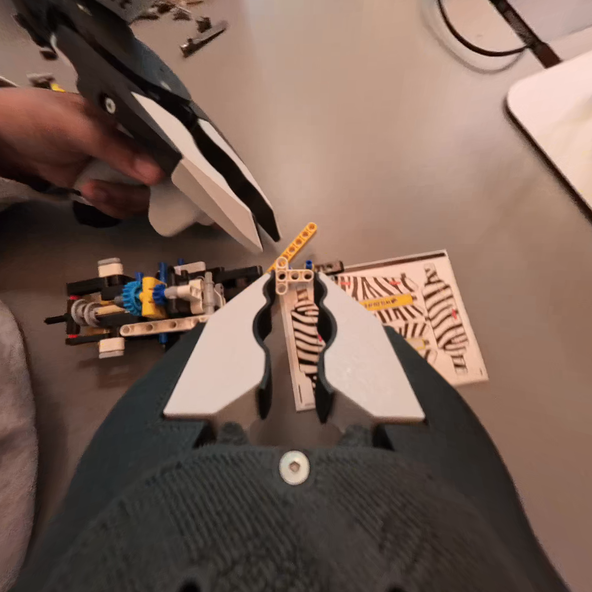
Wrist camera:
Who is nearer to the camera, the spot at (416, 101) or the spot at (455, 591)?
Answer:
The spot at (455, 591)
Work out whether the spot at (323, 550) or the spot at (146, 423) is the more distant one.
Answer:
The spot at (146, 423)
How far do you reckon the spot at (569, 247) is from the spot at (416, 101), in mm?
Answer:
192 millimetres
